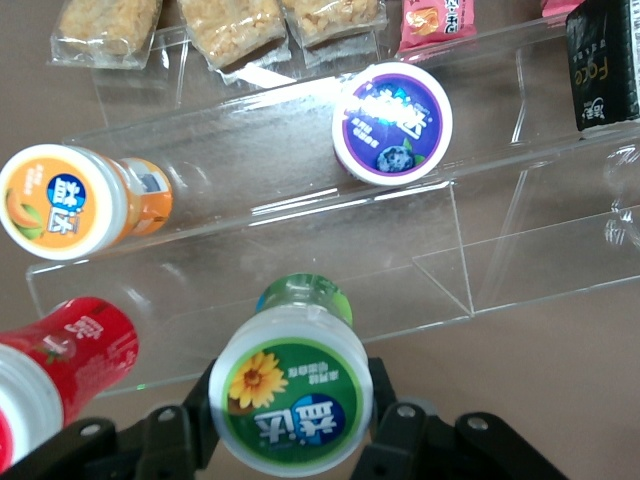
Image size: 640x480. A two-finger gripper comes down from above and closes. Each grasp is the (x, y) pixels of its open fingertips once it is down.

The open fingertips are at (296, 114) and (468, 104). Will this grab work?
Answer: Yes

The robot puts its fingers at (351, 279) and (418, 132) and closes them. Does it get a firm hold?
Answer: No

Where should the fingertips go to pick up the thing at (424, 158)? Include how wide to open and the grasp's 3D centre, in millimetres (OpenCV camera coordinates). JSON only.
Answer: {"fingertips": [[331, 78], [432, 185]], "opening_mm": 77, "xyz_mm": [31, -56, 202]}

